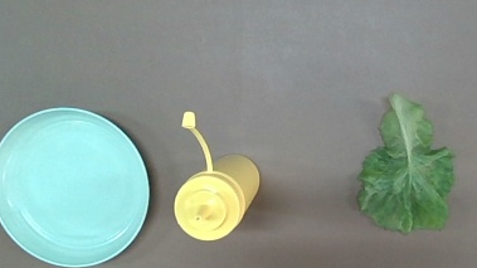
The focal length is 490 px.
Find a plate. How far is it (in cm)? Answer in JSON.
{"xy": [69, 184], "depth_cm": 60.9}
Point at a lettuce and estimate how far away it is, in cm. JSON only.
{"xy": [408, 178], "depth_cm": 58.6}
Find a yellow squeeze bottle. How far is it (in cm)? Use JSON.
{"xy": [212, 200], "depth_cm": 43.4}
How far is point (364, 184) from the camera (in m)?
0.60
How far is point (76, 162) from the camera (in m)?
0.60
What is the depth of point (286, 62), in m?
0.59
